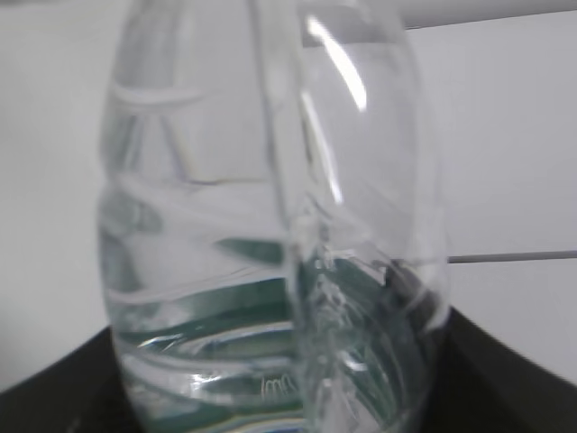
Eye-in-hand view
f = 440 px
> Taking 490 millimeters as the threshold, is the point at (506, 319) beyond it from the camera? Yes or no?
no
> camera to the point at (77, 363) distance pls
about 75 millimeters
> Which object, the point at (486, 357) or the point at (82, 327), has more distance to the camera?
the point at (82, 327)
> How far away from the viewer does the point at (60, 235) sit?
about 284 millimeters
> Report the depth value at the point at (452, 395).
about 77 millimeters
